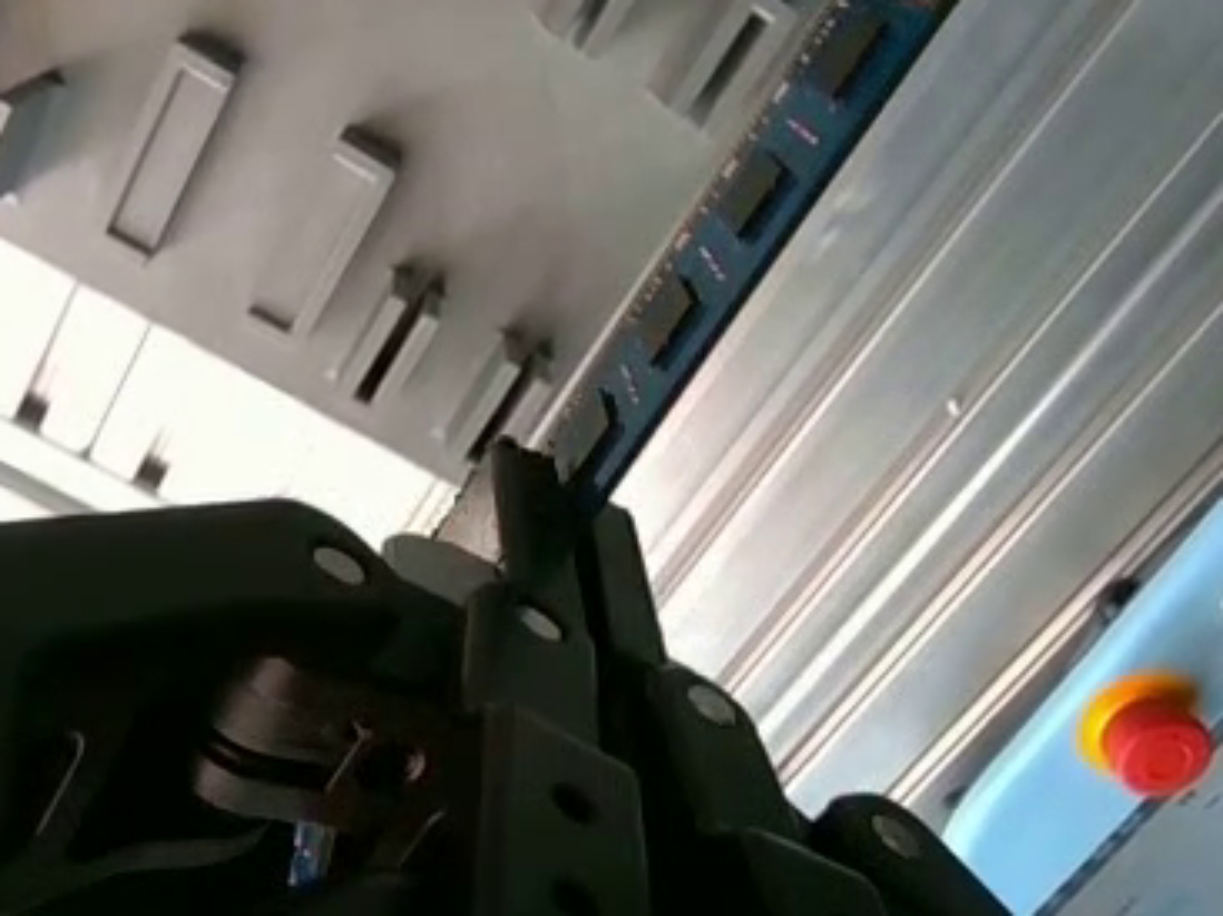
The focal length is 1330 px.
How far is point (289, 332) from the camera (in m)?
0.367
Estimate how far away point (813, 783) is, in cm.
46.5
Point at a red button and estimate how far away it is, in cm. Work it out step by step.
Position in the image: (1157, 747)
Opposite edges: (1121, 710), (1194, 783)
Apparent size = √((1194 − 1121)² + (783 − 710)²) = 103 px
Actual size ≈ 3.1 cm
Depth = focal length × actual size / apparent size = 1330 × 3.1 / 103 = 40.0 cm
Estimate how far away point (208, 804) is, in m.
0.113
